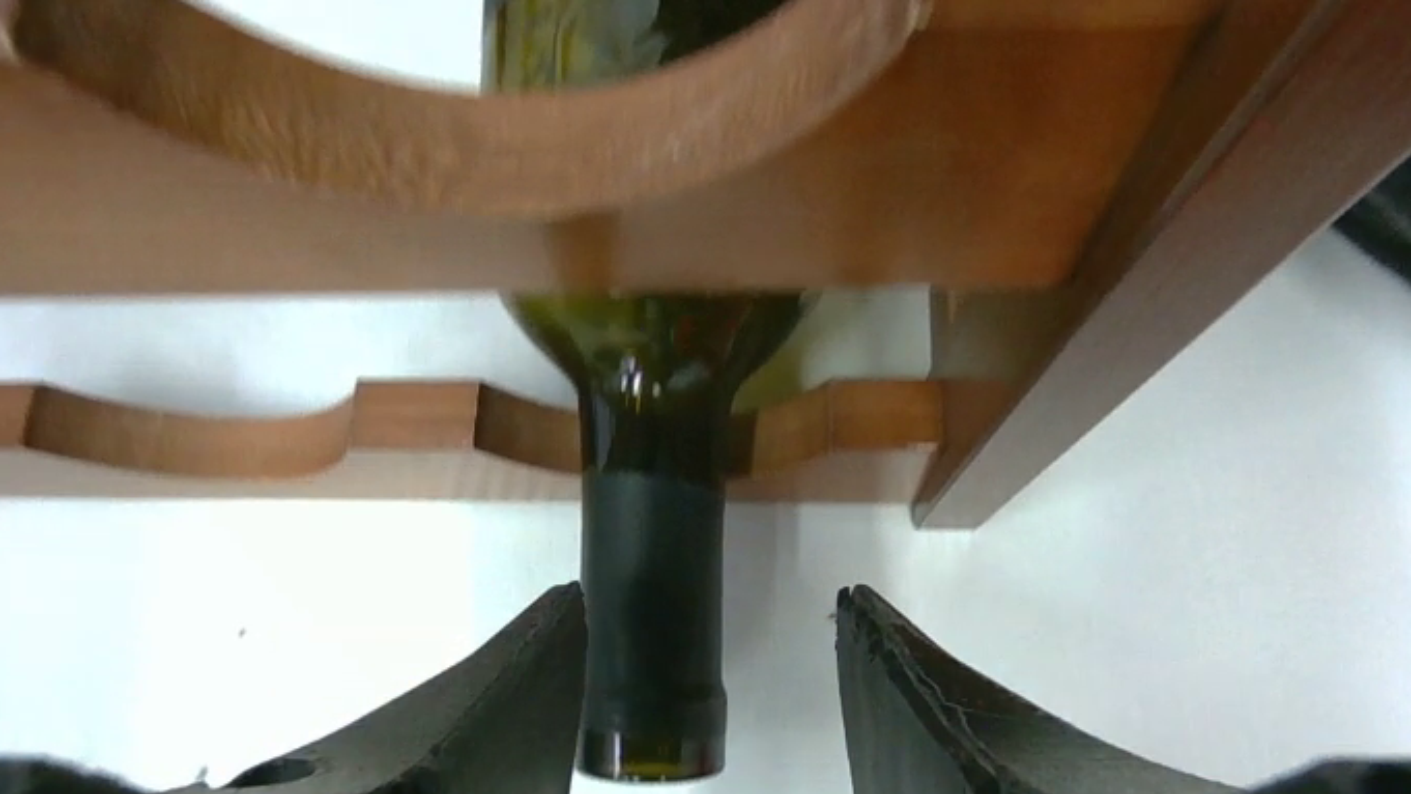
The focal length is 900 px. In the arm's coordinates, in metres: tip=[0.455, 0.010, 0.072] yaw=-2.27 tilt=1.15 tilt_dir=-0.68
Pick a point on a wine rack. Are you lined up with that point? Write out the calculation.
Wine rack: pixel (1068, 160)
Going straight down, the gripper lands at: (713, 613)
Gap right in the image ≈ 0.036 m
Gap up in the image ≈ 0.027 m
Image right, in the arm's axes = (cos(yaw), sin(yaw)) = (cos(-2.27), sin(-2.27)) = (-0.644, -0.765)
Image up, in the arm's axes = (-sin(yaw), cos(yaw)) = (0.765, -0.644)
Move = gap right × image right + gap up × image up = 0.036 × (-0.644, -0.765) + 0.027 × (0.765, -0.644) = (-0.003, -0.045) m
Goal = tip + move = (0.455, 0.010) + (-0.003, -0.045) = (0.452, -0.035) m
Length of the move = √((-0.003)² + (-0.045)²) = 0.045 m
Lined up (within 0.02 m)? 0.045 ≥ 0.02, so no
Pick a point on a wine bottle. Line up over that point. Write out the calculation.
Wine bottle: pixel (659, 353)
Going straight down, the gripper lands at: (713, 613)
Gap right in the image ≈ -0.009 m
Gap up in the image ≈ 0.047 m
Image right, in the arm's axes = (cos(yaw), sin(yaw)) = (cos(-2.27), sin(-2.27)) = (-0.644, -0.765)
Image up, in the arm's axes = (-sin(yaw), cos(yaw)) = (0.765, -0.644)
Move = gap right × image right + gap up × image up = -0.009 × (-0.644, -0.765) + 0.047 × (0.765, -0.644) = (0.042, -0.023) m
Goal = tip + move = (0.455, 0.010) + (0.042, -0.023) = (0.497, -0.013) m
Length of the move = √(0.042² + (-0.023)²) = 0.048 m
Already lined up (within 0.02 m)? 0.048 ≥ 0.02, so no
